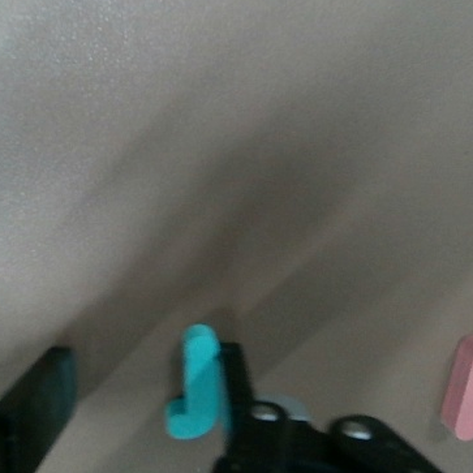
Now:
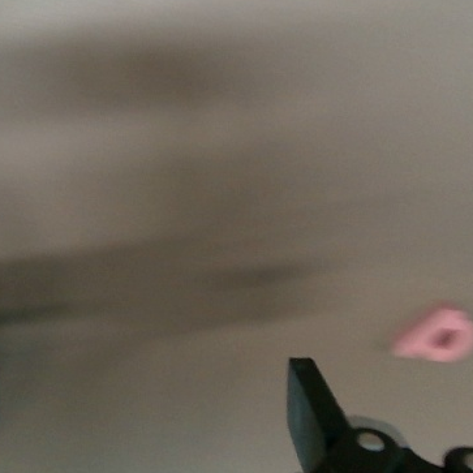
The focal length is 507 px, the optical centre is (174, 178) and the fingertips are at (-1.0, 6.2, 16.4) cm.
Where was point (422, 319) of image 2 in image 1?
[460, 374]
